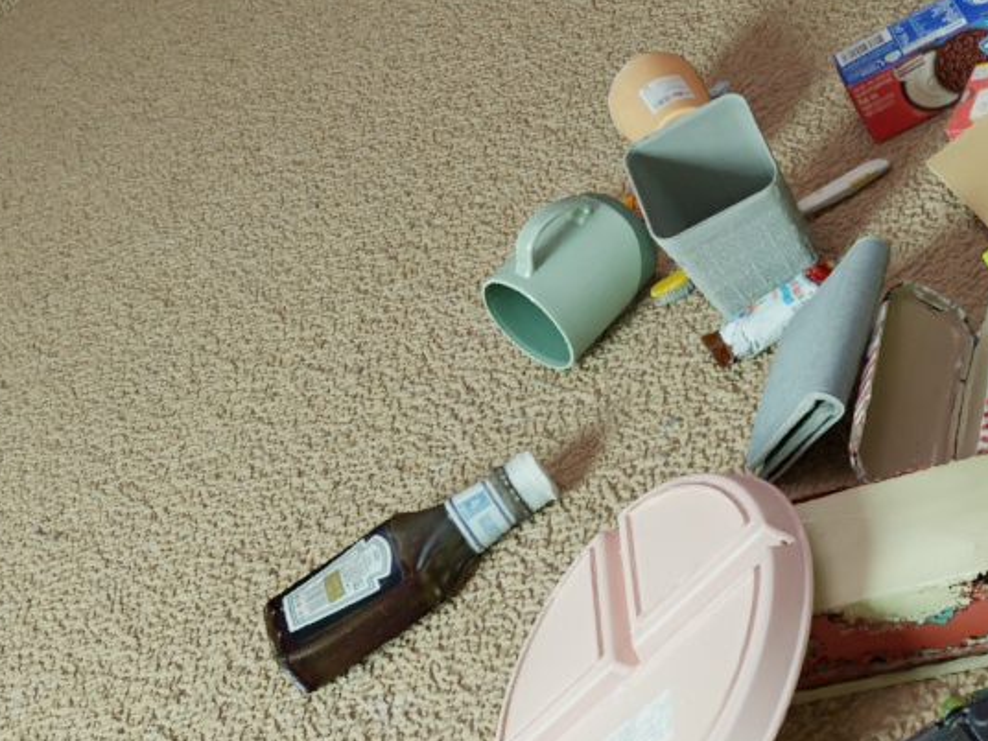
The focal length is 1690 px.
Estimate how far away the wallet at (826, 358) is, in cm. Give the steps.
Edges: (856, 241), (781, 474)
Real size: about 14.4 cm
Size in pixels = sqrt((856 - 781)^2 + (474 - 241)^2) = 245 px
Depth = focal length * real size / size in pixels = 1690 * 14.4 / 245 = 99.3 cm
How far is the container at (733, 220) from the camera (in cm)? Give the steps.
Edges: (677, 119), (764, 296)
Real size: about 12.9 cm
Size in pixels = sqrt((764 - 677)^2 + (296 - 119)^2) = 197 px
Depth = focal length * real size / size in pixels = 1690 * 12.9 / 197 = 110.7 cm
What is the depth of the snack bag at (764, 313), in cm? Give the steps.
Edges: (709, 350), (833, 267)
Real size: about 9.7 cm
Size in pixels = sqrt((833 - 709)^2 + (350 - 267)^2) = 149 px
Depth = focal length * real size / size in pixels = 1690 * 9.7 / 149 = 110.0 cm
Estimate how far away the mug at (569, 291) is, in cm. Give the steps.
Edges: (633, 211), (509, 341)
Real size: about 12.5 cm
Size in pixels = sqrt((633 - 509)^2 + (341 - 211)^2) = 180 px
Depth = focal length * real size / size in pixels = 1690 * 12.5 / 180 = 117.4 cm
